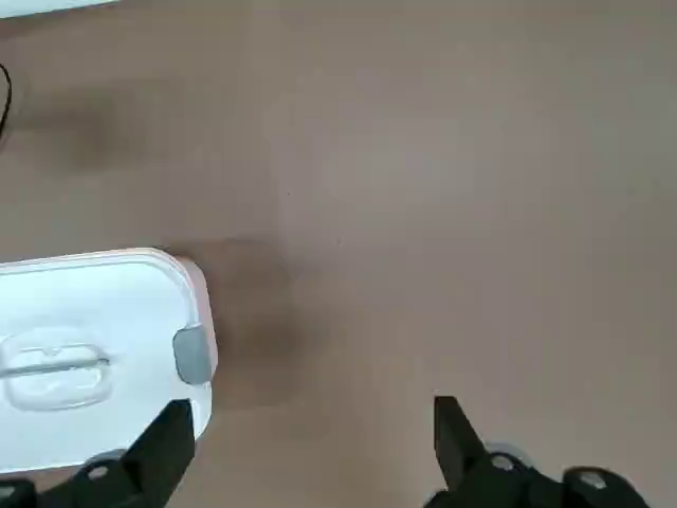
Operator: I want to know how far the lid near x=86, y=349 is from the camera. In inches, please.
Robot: 18.1 in
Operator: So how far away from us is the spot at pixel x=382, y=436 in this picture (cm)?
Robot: 63.9 cm
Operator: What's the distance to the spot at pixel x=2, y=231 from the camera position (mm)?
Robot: 598 mm
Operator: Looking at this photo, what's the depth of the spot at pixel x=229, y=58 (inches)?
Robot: 23.0 in
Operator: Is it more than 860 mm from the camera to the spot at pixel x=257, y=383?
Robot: no
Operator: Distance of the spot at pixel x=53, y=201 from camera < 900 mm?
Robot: yes
